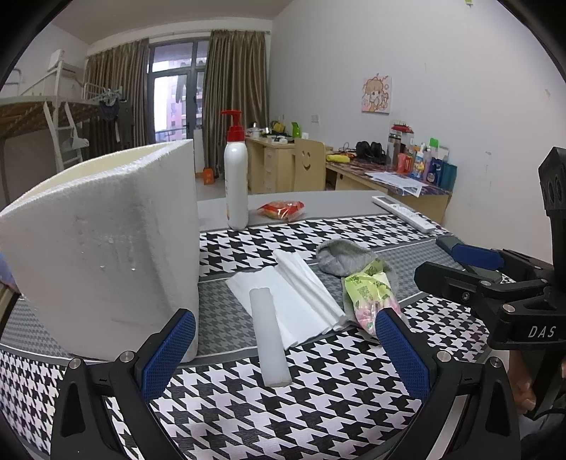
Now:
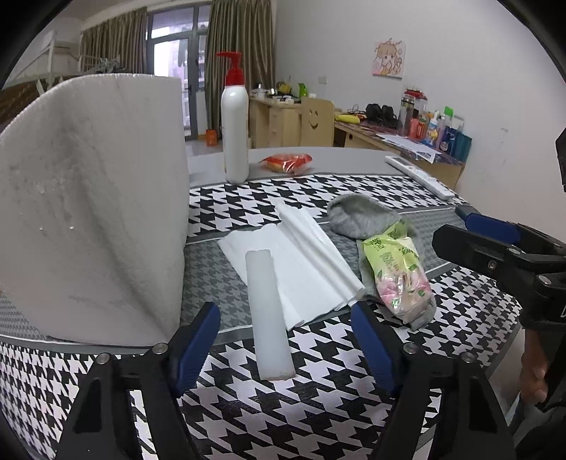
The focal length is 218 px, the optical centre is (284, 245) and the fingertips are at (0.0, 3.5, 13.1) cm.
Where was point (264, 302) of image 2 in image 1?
[266, 328]
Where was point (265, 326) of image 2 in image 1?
[266, 346]
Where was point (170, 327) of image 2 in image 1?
[193, 347]
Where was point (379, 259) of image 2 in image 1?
[357, 292]
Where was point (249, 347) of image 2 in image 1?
[255, 363]
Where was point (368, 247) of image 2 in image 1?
[348, 283]
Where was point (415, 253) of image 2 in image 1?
[387, 286]
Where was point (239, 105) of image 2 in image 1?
[240, 161]
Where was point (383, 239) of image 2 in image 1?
[360, 275]
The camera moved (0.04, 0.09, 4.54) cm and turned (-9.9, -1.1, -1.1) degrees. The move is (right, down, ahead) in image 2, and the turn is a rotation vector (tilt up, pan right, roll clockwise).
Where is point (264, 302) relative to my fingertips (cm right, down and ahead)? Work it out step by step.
In image 1: (266, 328)
Lens distortion: too large to triangulate
Depth by eye ≈ 15.2 cm
Right of the camera = (x - centre x) * depth / focal length = (264 - 284) * 15.2 / 218 = -1.4 cm
Down from the camera = (y - centre y) * depth / focal length = (302 - 245) * 15.2 / 218 = 4.0 cm
Offset = (right, down, depth) - fingertips = (-1.4, 4.0, 15.2) - (0.0, 3.5, 13.1) = (-1.4, 0.5, 2.1) cm
Would closing now pinch that exact spot? no
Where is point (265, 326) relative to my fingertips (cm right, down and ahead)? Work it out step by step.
In image 1: (266, 346)
Lens distortion: too large to triangulate
Depth by eye ≈ 13.6 cm
Right of the camera ≈ -1.2 cm
Down from the camera ≈ 5.3 cm
Offset = (right, down, depth) - fingertips = (-1.2, 5.3, 13.6) - (0.0, 3.5, 13.1) = (-1.2, 1.8, 0.5) cm
Would closing now pinch that exact spot? no
